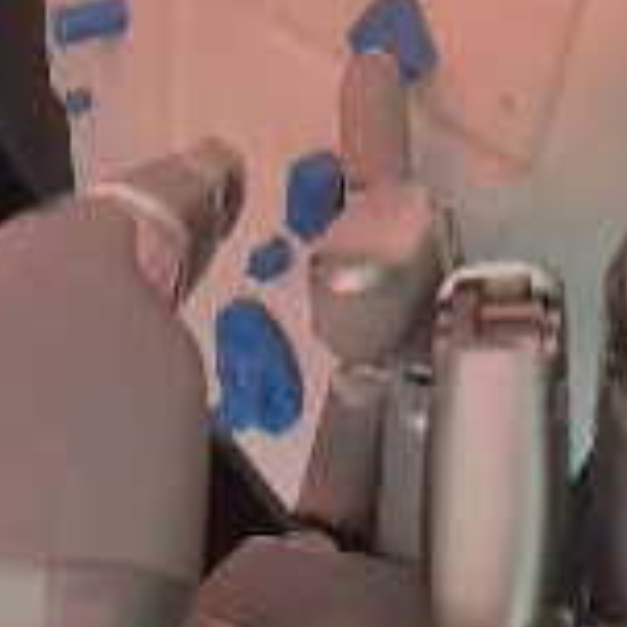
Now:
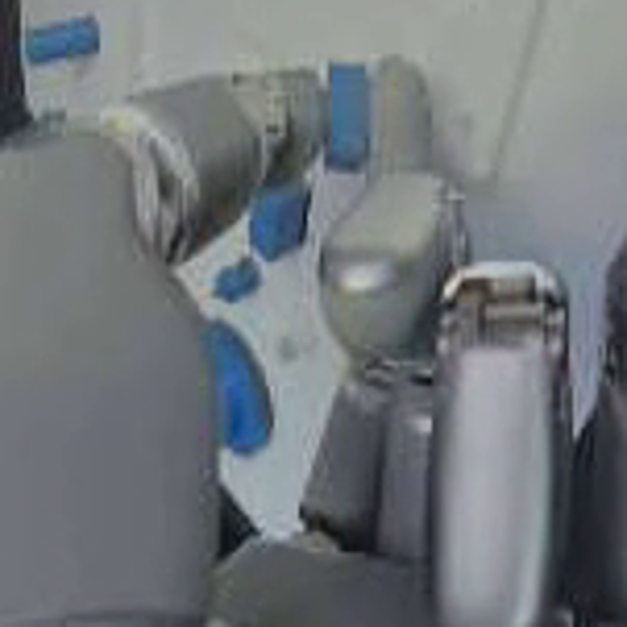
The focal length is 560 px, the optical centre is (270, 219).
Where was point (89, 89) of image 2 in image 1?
[118, 67]
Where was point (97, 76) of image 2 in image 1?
[127, 55]
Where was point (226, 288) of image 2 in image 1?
[259, 268]
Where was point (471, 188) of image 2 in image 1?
[507, 170]
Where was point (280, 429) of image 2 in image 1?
[312, 408]
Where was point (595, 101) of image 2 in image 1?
out of view
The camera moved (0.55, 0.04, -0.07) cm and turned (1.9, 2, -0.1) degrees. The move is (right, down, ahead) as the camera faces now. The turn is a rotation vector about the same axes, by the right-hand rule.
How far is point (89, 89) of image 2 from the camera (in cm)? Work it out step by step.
Match in image 1: (118, 67)
Lens distortion: too large to triangulate
Depth by eye: about 27.8 cm
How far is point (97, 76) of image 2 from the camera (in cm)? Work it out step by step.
Match in image 1: (127, 55)
Lens distortion: too large to triangulate
Depth by eye: about 27.0 cm
